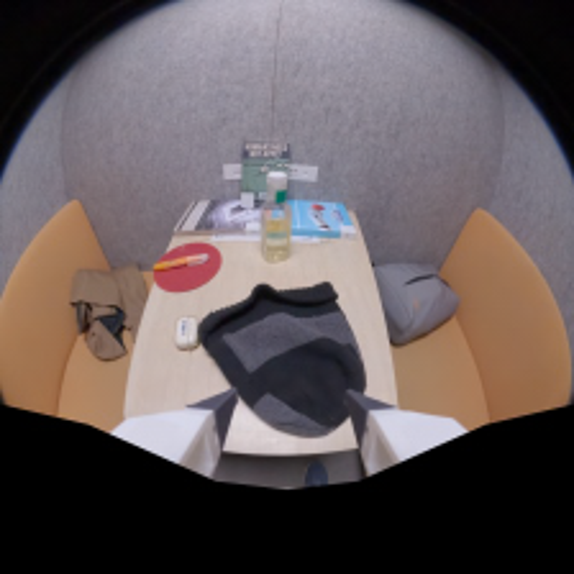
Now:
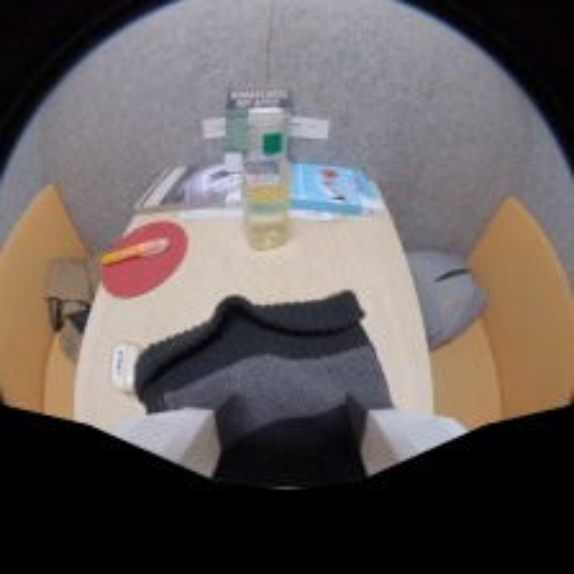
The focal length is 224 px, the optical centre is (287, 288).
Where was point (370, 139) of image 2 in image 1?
[349, 179]
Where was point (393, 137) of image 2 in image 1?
[367, 175]
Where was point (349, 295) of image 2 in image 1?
[328, 284]
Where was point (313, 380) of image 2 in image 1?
[308, 326]
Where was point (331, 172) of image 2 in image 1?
[320, 207]
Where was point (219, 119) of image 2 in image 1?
[236, 164]
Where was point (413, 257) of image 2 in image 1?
[387, 268]
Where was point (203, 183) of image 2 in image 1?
[226, 215]
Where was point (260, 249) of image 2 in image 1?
[271, 262]
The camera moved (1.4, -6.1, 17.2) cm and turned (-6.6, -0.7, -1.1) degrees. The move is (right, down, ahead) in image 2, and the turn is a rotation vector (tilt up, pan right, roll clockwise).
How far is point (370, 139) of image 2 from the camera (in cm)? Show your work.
In image 1: (349, 179)
Lens distortion: too large to triangulate
Depth ≈ 42.5 cm
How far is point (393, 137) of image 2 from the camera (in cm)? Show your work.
In image 1: (367, 175)
Lens distortion: too large to triangulate
Depth ≈ 40.7 cm
